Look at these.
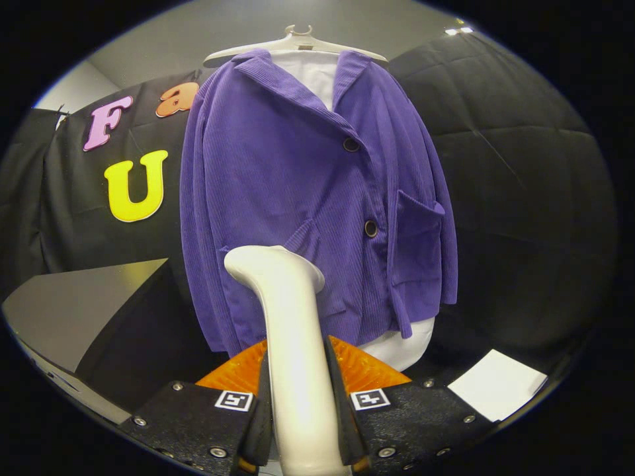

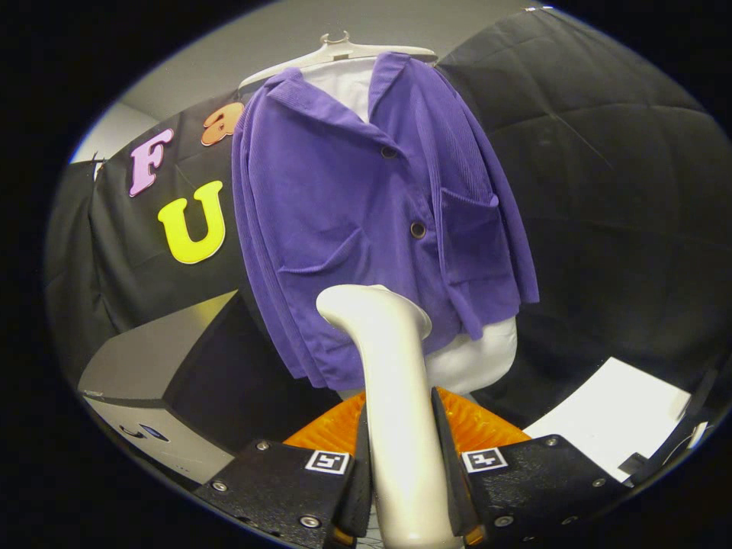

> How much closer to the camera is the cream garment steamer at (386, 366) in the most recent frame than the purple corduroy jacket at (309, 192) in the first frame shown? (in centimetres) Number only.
14.2
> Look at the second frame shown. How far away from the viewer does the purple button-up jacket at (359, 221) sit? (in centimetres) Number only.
31.6
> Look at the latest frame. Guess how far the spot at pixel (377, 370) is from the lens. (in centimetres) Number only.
11.8
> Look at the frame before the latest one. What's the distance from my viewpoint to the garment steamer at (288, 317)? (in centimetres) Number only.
11.9
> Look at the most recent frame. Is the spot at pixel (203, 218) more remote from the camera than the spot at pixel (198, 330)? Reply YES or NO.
YES
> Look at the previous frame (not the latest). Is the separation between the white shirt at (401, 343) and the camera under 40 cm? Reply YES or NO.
YES
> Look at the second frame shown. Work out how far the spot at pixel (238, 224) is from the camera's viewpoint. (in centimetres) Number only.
34.3
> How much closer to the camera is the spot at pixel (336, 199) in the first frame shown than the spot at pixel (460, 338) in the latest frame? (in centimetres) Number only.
7.7
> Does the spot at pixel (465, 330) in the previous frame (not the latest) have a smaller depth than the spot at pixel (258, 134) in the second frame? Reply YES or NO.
NO
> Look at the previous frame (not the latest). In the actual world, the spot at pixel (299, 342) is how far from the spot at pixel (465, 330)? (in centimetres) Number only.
82.1
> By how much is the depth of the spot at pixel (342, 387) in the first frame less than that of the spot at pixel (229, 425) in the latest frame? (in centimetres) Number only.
12.9
